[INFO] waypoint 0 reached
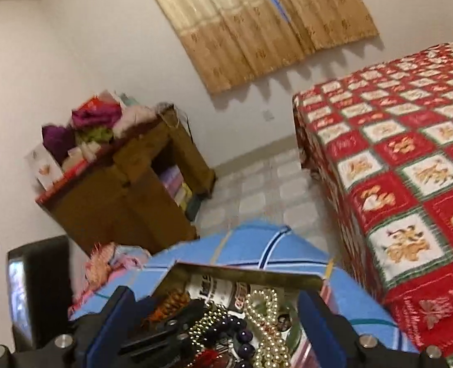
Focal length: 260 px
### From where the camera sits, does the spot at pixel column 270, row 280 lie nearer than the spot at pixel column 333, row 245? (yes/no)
yes

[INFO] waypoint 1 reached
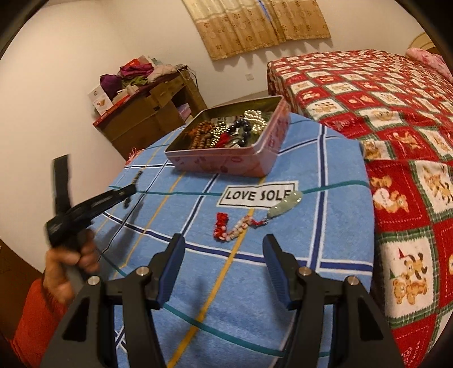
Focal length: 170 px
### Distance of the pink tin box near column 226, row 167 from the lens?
24.6 cm

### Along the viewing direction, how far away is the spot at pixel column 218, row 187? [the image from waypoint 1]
24.6 cm

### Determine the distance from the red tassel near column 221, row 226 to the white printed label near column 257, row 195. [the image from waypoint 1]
5.8 cm

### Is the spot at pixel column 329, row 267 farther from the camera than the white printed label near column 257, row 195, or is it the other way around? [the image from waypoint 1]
the white printed label near column 257, row 195

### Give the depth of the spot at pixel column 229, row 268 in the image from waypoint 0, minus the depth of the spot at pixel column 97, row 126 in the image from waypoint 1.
-91.7 cm

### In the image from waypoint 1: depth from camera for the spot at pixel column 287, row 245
14.4 cm

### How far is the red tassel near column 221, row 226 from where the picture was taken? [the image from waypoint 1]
19.3 cm

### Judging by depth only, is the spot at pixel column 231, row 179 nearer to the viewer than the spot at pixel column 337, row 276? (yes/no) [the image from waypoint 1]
no

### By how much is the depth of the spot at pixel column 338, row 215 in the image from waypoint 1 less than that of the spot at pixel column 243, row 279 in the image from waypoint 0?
12.3 cm

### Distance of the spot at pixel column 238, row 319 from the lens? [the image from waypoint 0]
20.1 cm

